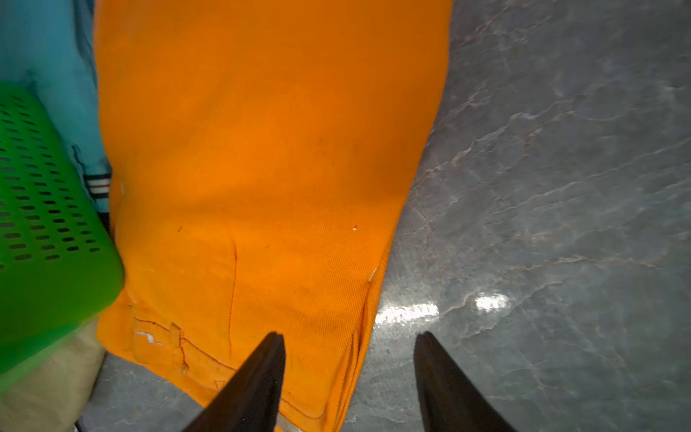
<question>How far forward of the tool tip is the bright green shallow plastic basket at [61, 266], along the tool axis?</question>
<answer>0.069 metres</answer>
<question>Check: the bright green shallow plastic basket at [61, 266] lies to the left of the end effector? Yes or no?</question>
<answer>yes</answer>
